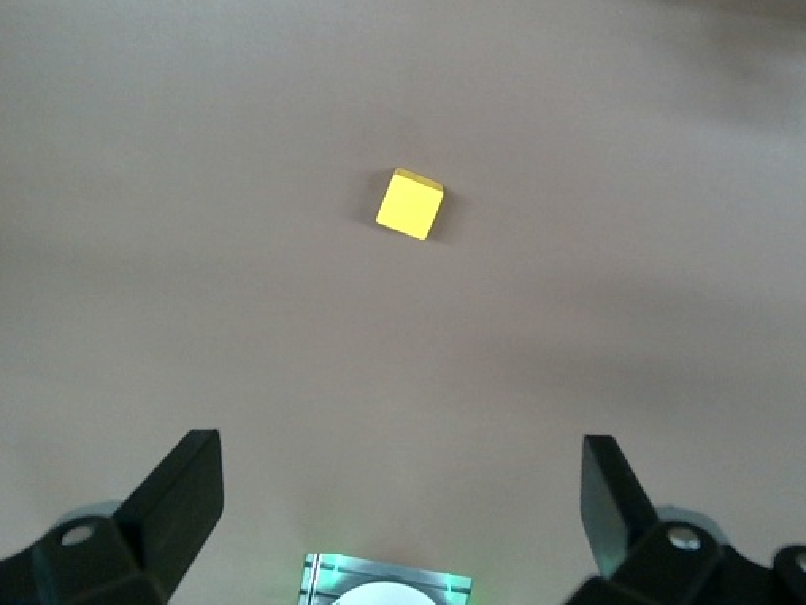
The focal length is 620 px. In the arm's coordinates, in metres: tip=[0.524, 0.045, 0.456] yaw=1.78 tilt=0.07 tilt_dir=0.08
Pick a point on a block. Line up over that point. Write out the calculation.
Block: at (410, 204)
Spot straight below the gripper: (435, 209)
Offset right in the picture ≈ -0.023 m
Offset up in the picture ≈ 0.005 m
Picture right, in the arm's axes = (cos(yaw), sin(yaw)) = (cos(1.78), sin(1.78)) = (-0.208, 0.978)
Picture up, in the arm's axes = (-sin(yaw), cos(yaw)) = (-0.978, -0.208)
Move = offset right × picture right + offset up × picture up = -0.023 × (-0.208, 0.978) + 0.005 × (-0.978, -0.208) = (0.000, -0.024) m
Goal = tip + move = (0.524, 0.045) + (0.000, -0.024) = (0.524, 0.021) m
Length of the move = √(0.000² + (-0.024)²) = 0.024 m
Lined up to begin with (within 0.02 m)? 0.024 ≥ 0.02, so no
